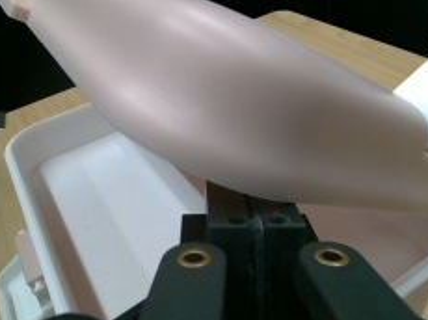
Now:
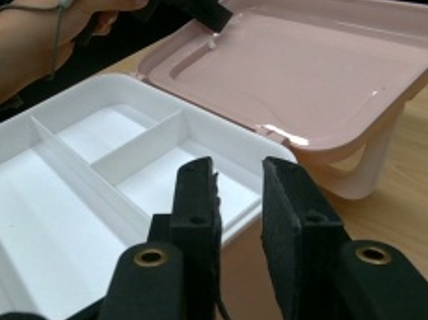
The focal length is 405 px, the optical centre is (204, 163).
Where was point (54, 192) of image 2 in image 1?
[136, 194]
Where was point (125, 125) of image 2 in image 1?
hidden
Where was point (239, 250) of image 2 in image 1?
out of view
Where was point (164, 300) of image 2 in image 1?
on the gripper
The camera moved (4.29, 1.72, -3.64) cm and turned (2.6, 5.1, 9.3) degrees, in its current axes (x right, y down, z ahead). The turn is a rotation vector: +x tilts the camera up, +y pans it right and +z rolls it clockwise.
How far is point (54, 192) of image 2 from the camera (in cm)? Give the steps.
Match in image 1: (136, 194)
Lens distortion: small
Without the rotation = (136, 194) rotated by (-2.6, -5.1, -9.3) degrees = (106, 227)
Parallax in x = 106 − 54 = 52 px
Pixels from centre = 106 − 204 = -98 px
Depth = (focal length × move right − pixels from centre × move ahead) / parallax = (405 × 4.29 − (-98) × (-3.64)) / 52 = (1737.45 − 356.72) / 52 = 1380.73 / 52 = 26.6 cm
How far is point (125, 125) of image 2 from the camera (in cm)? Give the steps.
Match in image 1: hidden, so can't triangulate
Depth by eye ≈ 31.0 cm
